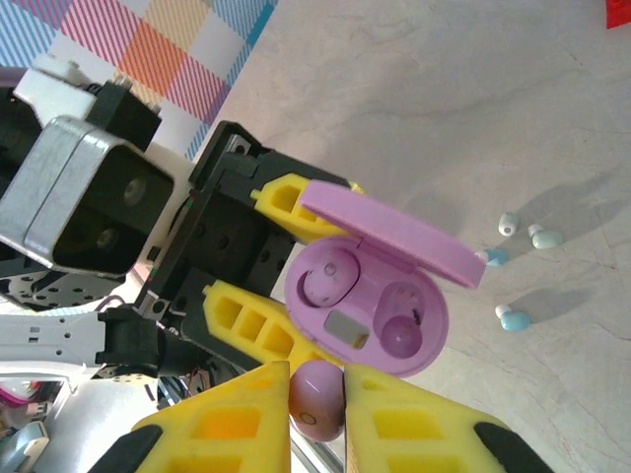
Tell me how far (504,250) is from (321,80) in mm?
358

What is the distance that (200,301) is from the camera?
0.15 metres

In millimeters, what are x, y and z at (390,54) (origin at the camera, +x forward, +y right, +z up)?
(495, 103, 235)

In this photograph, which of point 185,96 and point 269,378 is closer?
point 269,378

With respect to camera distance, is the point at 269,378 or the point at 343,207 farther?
the point at 343,207

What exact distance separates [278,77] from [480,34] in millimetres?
315

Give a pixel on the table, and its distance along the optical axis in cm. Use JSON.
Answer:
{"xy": [473, 99], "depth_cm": 40.7}

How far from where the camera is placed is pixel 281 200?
0.16 metres

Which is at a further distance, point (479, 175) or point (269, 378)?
point (479, 175)

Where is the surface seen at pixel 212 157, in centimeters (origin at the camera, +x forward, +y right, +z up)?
(17.6, -4.5, 3.7)

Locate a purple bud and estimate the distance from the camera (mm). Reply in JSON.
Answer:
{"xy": [315, 404], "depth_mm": 84}

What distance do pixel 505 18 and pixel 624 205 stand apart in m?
0.24

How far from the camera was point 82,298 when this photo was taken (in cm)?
20.0

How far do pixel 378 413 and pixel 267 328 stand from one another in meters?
0.08

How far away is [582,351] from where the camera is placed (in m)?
0.29

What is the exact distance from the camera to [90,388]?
702 mm

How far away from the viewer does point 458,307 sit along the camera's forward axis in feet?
1.18

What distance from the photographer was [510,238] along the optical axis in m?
0.35

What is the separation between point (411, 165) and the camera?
431 millimetres
